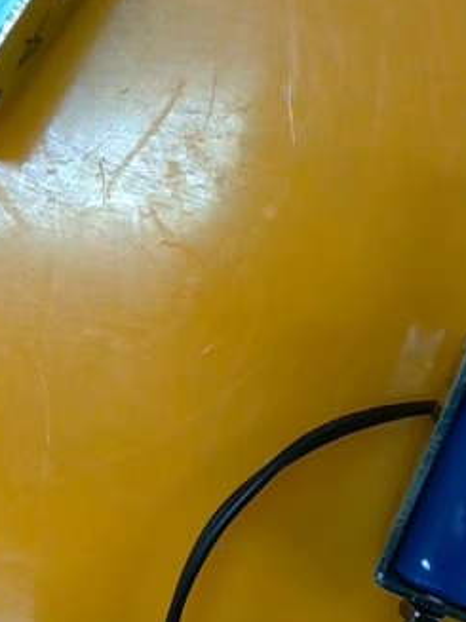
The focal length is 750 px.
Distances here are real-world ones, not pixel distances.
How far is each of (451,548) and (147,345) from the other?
4.6cm

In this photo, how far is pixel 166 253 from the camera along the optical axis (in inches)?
3.91

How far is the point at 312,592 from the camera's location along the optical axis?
4.02 inches

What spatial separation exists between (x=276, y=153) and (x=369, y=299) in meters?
0.02

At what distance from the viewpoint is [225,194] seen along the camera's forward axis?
0.10 m

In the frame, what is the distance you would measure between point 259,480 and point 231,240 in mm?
32

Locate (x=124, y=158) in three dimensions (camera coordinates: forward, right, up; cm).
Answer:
(9.9, -1.4, 1.9)

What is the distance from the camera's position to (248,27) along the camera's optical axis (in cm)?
9.7

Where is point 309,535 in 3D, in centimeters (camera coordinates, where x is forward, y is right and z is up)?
(10.1, 1.1, -3.1)

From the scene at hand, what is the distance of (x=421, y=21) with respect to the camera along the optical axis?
0.314 ft

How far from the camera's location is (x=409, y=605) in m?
0.09

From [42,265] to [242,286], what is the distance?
0.03 metres

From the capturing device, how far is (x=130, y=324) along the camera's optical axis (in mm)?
100

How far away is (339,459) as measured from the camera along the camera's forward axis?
0.10 m

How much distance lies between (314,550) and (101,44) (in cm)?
7.2

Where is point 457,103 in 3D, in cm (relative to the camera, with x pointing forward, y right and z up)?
(9.6, 2.7, 2.5)

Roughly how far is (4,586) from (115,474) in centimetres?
2.5

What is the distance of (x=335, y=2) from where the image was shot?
9.6 centimetres
